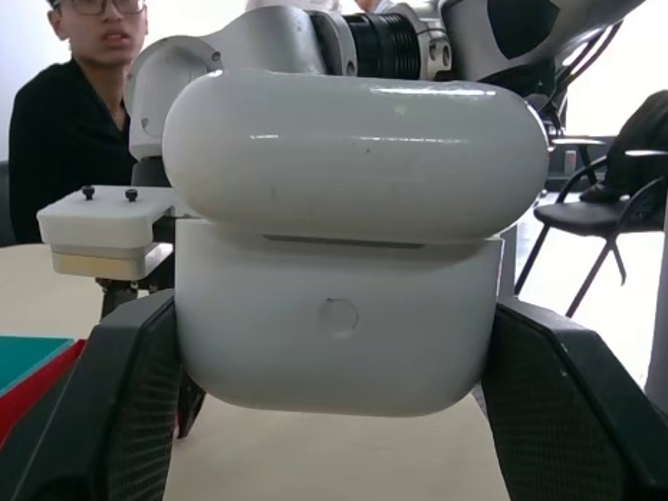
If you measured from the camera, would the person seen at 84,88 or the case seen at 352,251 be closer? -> The case, I think.
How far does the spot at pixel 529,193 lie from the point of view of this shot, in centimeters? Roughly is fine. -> Depth: 8 cm.
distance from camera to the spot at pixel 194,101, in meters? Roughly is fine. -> That's 0.08 m.
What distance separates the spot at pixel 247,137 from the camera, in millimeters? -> 74 mm.
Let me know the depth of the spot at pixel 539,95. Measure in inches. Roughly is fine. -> Its depth is about 14 in.
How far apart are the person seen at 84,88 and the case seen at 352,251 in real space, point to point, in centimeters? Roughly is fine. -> Around 101 cm.
